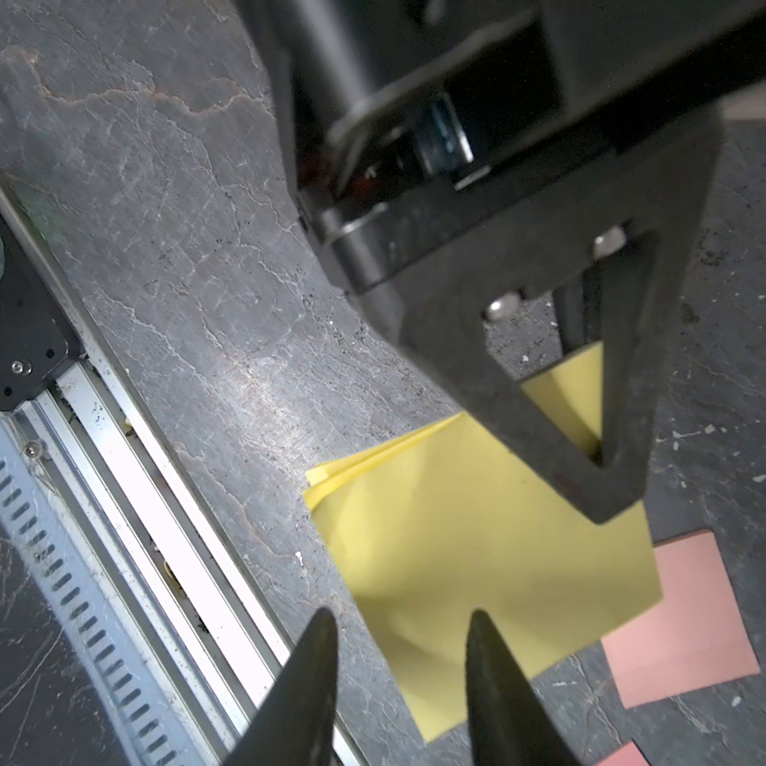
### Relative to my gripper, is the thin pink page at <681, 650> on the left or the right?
right

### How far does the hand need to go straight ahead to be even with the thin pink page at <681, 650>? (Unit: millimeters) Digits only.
96

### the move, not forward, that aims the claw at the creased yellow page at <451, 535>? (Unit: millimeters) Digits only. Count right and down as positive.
[10, -12]

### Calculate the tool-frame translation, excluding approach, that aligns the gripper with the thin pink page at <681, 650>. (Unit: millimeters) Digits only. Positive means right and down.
[157, 150]

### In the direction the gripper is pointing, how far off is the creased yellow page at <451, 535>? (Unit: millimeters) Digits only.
14

